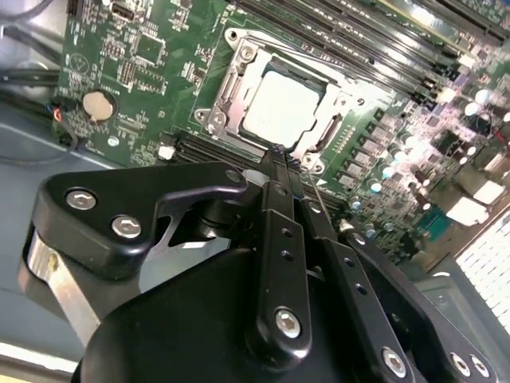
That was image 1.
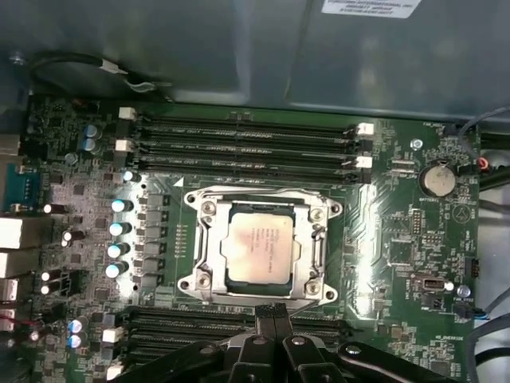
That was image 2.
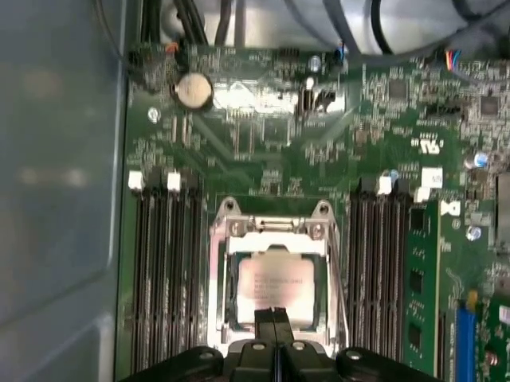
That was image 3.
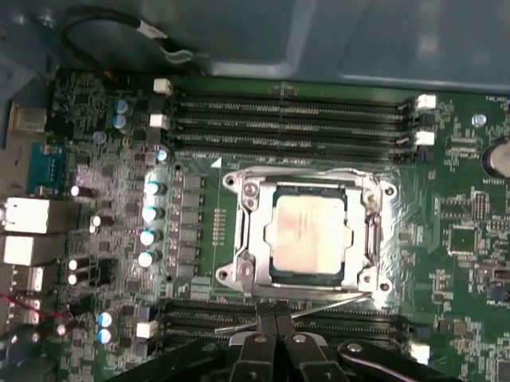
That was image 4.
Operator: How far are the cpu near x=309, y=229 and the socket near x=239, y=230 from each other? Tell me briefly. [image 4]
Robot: I get 4.0 centimeters.
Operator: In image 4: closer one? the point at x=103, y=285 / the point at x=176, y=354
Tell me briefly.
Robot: Going with the point at x=176, y=354.
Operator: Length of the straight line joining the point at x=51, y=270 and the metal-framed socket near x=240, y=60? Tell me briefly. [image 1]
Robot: roughly 16.3 centimeters
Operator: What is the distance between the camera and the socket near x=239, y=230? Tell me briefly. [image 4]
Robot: Maybe 18.3 centimeters.
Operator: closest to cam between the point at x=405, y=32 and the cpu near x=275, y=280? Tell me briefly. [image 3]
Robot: I'd say the cpu near x=275, y=280.
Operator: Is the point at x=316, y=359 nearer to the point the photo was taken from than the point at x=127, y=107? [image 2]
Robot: Yes.
